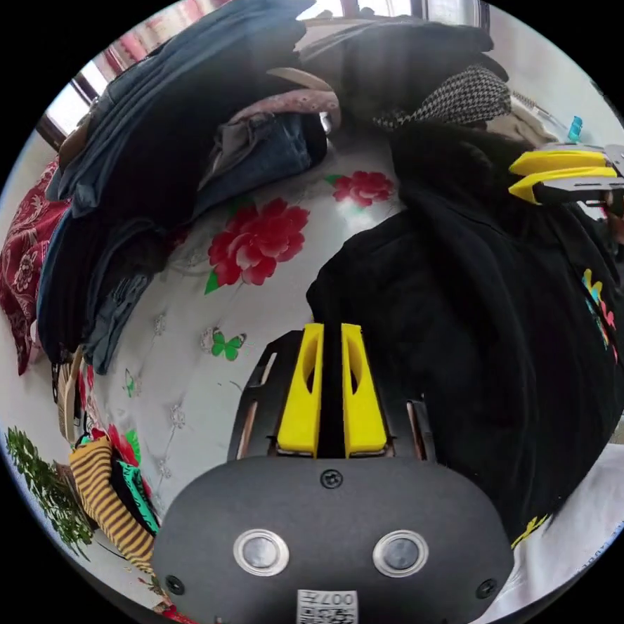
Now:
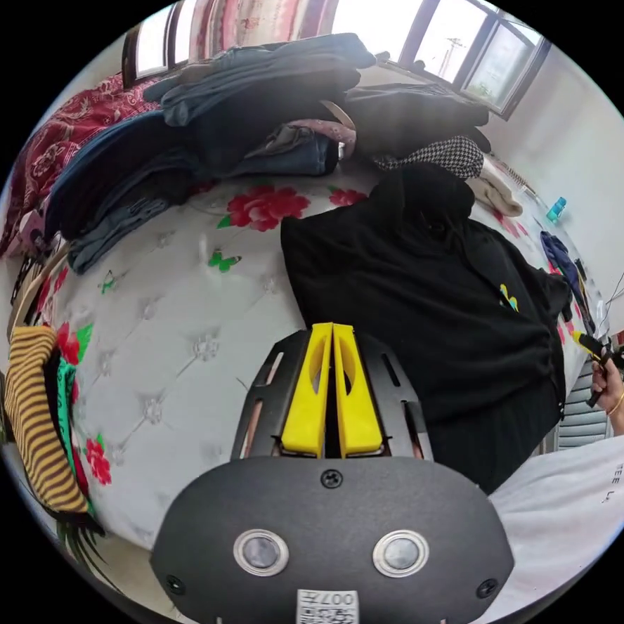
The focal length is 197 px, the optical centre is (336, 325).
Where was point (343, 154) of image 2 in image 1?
[331, 126]
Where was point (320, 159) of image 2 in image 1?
[298, 148]
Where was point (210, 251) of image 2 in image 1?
[209, 333]
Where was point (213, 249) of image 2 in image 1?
[211, 328]
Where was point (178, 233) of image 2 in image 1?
[169, 313]
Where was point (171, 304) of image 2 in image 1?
[194, 409]
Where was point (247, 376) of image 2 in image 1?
hidden
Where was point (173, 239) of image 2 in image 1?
[167, 322]
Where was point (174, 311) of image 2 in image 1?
[200, 418]
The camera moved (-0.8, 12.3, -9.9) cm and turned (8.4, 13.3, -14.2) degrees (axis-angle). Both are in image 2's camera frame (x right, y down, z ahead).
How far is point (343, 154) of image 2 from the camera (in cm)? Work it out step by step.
In image 1: (331, 126)
Lens distortion: too large to triangulate
Depth ~ 40.3 cm
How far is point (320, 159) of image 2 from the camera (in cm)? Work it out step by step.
In image 1: (298, 148)
Lens distortion: too large to triangulate
Depth ~ 30.6 cm
